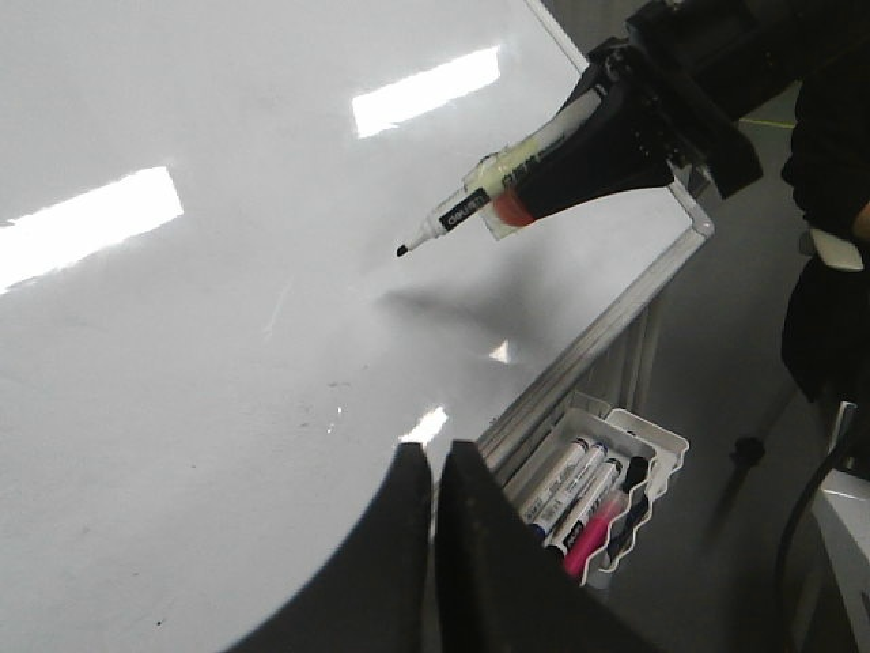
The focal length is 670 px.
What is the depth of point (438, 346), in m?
0.384
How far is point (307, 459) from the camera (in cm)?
31.1
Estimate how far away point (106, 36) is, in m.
0.351
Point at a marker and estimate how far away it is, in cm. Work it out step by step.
Location: (499, 170)
Opposite edges: (418, 230), (599, 98)
Apparent size = √((599 - 418)² + (230 - 98)²) = 224 px
True size ≈ 11.1 cm
Depth = focal length · true size / apparent size = 670 · 11.1 / 224 = 33.2 cm
